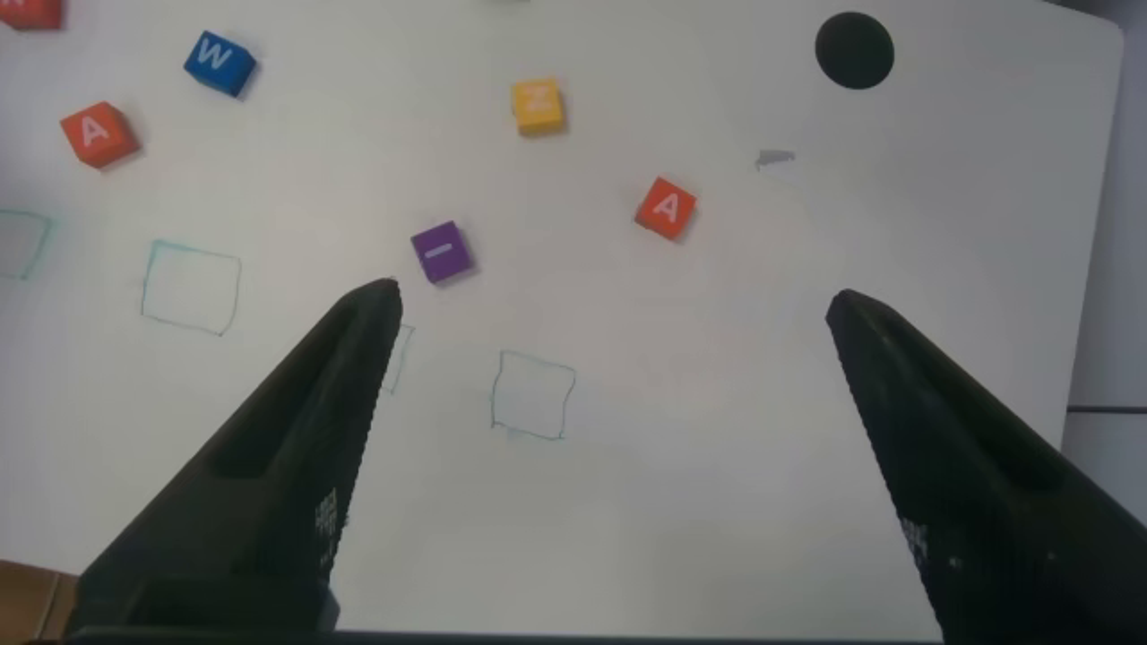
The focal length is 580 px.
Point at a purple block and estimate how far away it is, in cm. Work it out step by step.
Location: (439, 248)
Edge pixels: (432, 230), (451, 274)
Size in the image = √((451 - 432)² + (274 - 230)²) = 48 px
Real size ≈ 3.0 cm
Distance = focal length · real size / size in the image = 580 · 3.0 / 48 = 36.2 cm
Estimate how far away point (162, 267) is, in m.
0.369
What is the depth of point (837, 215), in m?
0.405
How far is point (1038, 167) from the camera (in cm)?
41.9
